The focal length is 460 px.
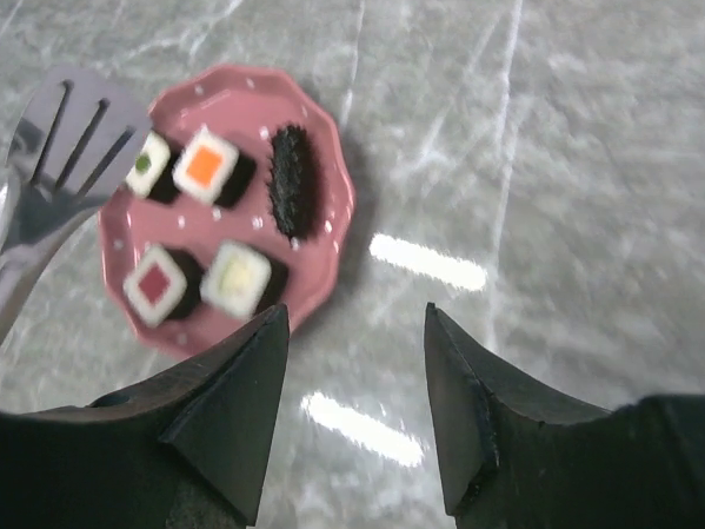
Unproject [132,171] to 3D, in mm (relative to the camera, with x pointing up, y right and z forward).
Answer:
(63, -149, 318)

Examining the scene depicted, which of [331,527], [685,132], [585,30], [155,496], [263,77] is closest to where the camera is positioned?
[155,496]

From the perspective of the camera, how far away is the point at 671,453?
0.100ft

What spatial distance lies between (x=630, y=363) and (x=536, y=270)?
64 mm

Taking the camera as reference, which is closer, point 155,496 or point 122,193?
point 155,496

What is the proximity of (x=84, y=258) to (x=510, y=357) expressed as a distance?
12.90 inches

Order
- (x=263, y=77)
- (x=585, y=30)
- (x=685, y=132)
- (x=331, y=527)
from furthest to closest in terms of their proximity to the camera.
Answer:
(x=263, y=77) → (x=331, y=527) → (x=585, y=30) → (x=685, y=132)

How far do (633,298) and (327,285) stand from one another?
0.523 feet

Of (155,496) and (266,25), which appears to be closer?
(155,496)

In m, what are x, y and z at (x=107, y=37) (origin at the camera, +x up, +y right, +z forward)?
(0.190, -0.204, 0.389)

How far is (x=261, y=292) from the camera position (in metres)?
0.272

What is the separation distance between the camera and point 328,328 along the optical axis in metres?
0.286

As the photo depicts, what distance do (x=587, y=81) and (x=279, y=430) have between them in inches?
10.66

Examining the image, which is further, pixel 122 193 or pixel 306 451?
pixel 122 193

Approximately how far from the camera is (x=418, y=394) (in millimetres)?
261

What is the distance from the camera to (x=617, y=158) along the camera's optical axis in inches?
9.20

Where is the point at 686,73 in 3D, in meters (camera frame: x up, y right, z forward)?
(0.097, 0.170, 0.225)

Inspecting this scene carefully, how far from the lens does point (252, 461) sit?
10.8cm

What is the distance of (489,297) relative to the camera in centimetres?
25.1

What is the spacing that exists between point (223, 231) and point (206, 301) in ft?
0.156

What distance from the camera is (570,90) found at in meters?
0.246

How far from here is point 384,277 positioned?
276 mm

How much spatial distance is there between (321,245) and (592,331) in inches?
6.18
